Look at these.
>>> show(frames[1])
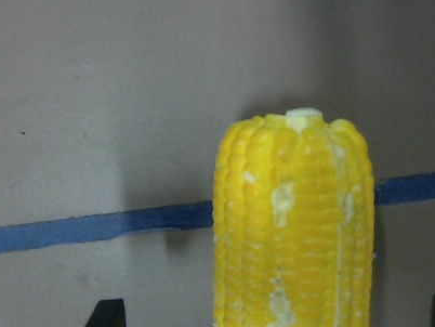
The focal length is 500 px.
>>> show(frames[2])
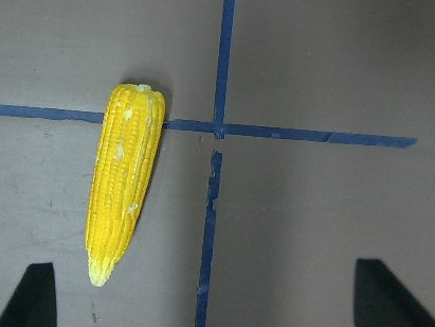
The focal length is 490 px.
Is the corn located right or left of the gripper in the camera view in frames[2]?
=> left
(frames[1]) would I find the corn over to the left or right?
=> right
